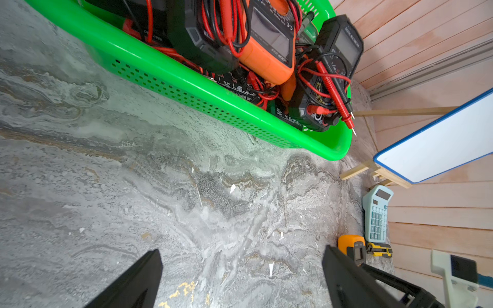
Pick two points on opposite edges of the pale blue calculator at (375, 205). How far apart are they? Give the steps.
Actual size ≈ 14.0 cm
Edges: (370, 241), (379, 185)
Apparent size = √((379 - 370)² + (241 - 185)²) = 57 px
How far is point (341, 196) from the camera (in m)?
0.414
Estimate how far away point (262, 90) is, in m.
0.228
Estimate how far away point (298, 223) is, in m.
0.309
